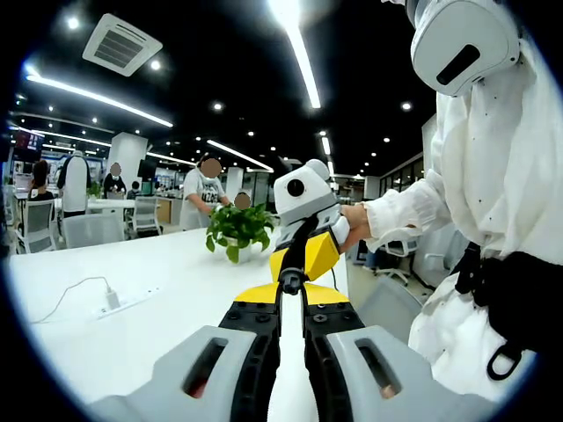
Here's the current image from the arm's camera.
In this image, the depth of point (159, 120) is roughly 10.5ft.
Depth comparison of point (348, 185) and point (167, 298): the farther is point (348, 185).
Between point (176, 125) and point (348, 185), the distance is 17.3ft.
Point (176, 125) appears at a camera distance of 13.4ft.
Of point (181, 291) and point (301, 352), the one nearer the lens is point (301, 352).
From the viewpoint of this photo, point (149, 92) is 7.9ft away.
